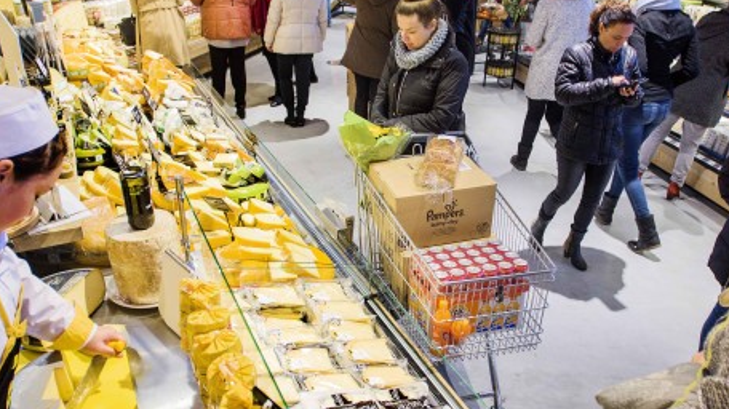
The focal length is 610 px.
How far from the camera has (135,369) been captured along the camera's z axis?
1903mm

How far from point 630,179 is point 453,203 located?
2.66 metres

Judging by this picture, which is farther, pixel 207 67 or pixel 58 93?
pixel 207 67

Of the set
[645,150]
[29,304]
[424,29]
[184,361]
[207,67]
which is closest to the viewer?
[29,304]

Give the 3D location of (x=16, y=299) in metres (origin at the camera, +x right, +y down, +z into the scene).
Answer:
(-0.80, 0.22, 1.47)

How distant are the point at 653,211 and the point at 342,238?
3.58m

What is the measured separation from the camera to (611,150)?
3782 millimetres

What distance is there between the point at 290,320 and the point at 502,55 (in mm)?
6920

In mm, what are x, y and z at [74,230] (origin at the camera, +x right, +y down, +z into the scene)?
(-1059, 95, 2306)

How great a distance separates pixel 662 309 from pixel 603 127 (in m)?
1.27

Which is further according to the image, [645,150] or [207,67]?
[207,67]

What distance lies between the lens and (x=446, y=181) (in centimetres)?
238

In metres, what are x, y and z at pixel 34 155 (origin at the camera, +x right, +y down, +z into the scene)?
(-0.68, -0.10, 1.30)

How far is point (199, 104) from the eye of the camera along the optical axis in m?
3.86

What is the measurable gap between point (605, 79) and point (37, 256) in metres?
3.09

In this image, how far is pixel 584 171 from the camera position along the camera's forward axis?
4173 mm

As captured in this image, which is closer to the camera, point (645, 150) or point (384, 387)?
point (384, 387)

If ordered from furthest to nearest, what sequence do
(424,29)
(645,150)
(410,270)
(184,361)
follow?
(645,150) > (424,29) > (410,270) > (184,361)

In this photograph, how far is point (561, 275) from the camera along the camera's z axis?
4.22m

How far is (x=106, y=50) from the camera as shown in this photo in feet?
16.4

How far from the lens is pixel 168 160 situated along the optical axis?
2.89 metres

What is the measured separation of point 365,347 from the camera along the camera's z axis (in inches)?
79.3

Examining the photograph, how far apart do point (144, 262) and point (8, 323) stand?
0.73 m
